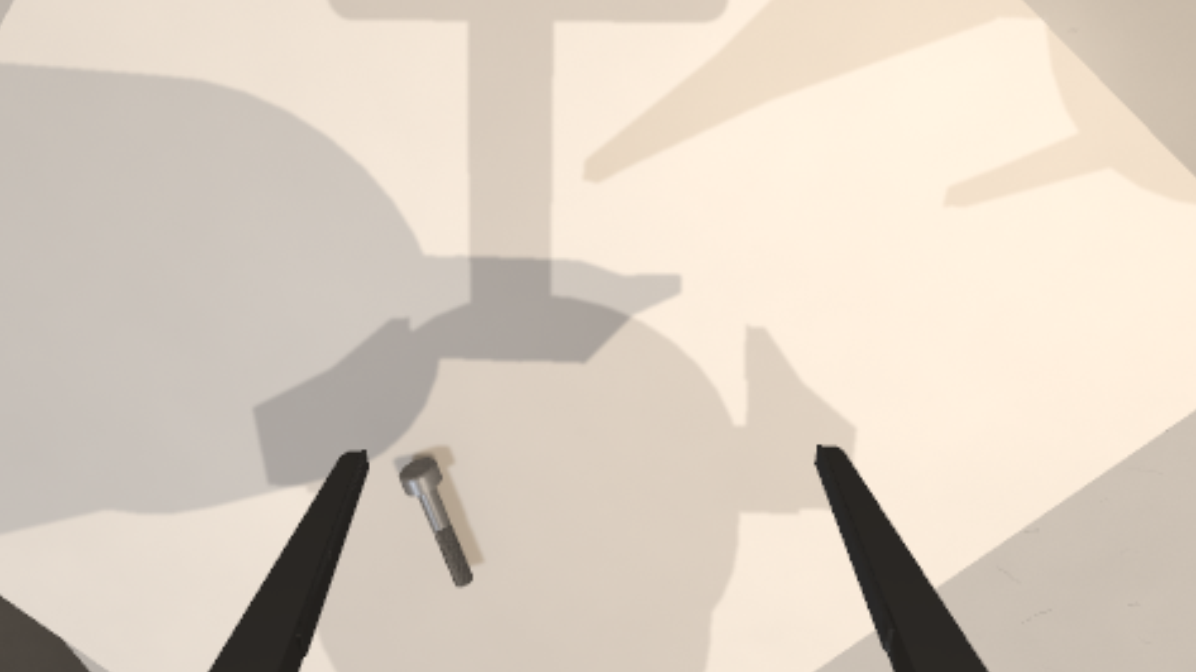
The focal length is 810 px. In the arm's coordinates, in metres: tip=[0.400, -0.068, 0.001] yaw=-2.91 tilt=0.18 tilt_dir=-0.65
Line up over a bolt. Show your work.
Bolt: pixel (426, 483)
Going straight down, the gripper lands at: (620, 303)
Offset right in the image ≈ -0.055 m
Offset up in the image ≈ -0.053 m
Image right, in the arm's axes = (cos(yaw), sin(yaw)) = (cos(-2.91), sin(-2.91)) = (-0.973, -0.230)
Image up, in the arm's axes = (-sin(yaw), cos(yaw)) = (0.230, -0.973)
Move = offset right × image right + offset up × image up = -0.055 × (-0.973, -0.230) + (-0.053) × (0.230, -0.973) = (0.041, 0.064) m
Target = tip + move = (0.400, -0.068) + (0.041, 0.064) = (0.441, -0.004) m
Length of the move = √(0.041² + 0.064²) = 0.076 m
Lined up to begin with (within 0.02 m)? 0.076 ≥ 0.02, so no
